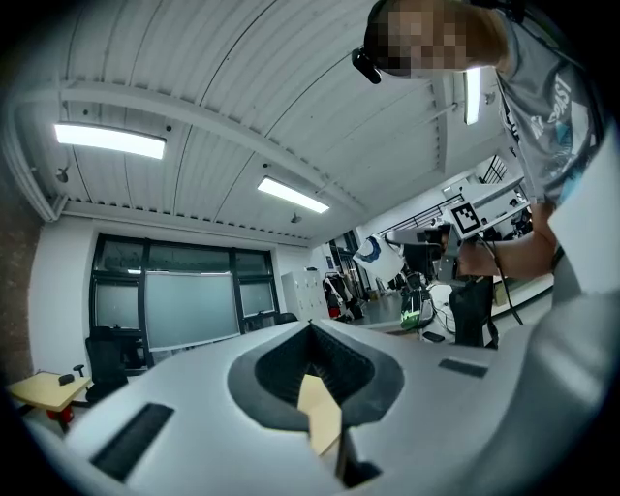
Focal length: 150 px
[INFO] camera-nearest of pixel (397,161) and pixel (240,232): pixel (397,161)
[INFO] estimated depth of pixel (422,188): 2.5 metres
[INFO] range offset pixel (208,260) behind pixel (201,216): 0.4 metres
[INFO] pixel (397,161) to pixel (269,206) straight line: 2.4 metres
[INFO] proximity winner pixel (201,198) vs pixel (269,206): pixel (201,198)
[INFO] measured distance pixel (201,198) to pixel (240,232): 1.1 metres
